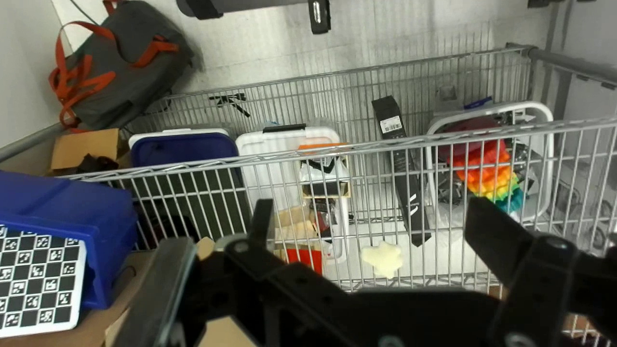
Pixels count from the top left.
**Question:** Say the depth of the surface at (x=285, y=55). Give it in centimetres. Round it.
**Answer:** That's 113 cm.

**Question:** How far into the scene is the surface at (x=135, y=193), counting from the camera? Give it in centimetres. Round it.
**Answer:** I'd estimate 62 cm.

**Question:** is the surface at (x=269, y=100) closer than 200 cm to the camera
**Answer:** yes

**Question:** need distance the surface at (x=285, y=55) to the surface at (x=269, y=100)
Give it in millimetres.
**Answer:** Estimated: 154 mm.

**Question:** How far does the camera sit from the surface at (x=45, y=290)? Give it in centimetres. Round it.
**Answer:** 50 cm.

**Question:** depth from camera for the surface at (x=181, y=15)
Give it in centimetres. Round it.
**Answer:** Somewhere near 111 cm.

